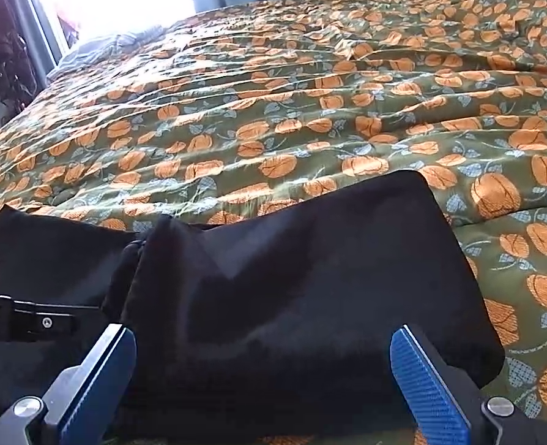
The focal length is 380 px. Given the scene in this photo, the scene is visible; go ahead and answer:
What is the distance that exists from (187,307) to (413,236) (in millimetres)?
139

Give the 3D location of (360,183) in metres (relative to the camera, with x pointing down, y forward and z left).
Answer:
(-0.028, 0.262, -0.062)

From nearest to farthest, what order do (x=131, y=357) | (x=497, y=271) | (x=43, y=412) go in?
(x=43, y=412) < (x=131, y=357) < (x=497, y=271)

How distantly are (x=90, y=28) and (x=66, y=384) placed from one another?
3502mm

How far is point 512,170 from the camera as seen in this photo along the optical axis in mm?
295

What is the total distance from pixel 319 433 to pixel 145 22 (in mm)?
1677

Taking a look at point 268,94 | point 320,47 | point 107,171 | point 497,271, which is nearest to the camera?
point 497,271

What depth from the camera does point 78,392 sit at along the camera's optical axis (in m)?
0.07

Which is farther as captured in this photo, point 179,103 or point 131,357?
point 179,103

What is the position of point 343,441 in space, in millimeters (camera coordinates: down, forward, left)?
(110, 166, -36)

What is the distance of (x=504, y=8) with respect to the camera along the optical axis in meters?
0.67

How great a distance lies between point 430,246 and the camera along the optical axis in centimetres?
20.6

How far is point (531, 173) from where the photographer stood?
288 mm

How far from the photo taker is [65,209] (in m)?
0.40

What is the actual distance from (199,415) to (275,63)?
0.70 meters

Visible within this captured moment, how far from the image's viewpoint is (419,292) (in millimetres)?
184

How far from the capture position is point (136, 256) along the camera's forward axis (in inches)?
10.46

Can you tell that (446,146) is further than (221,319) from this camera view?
Yes

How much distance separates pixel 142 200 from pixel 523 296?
1.186 ft

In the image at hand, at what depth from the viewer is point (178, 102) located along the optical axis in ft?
1.87

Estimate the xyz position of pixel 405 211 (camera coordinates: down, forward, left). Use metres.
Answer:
(-0.007, 0.232, -0.084)

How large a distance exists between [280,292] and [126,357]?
0.12 m

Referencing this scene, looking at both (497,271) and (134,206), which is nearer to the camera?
(497,271)
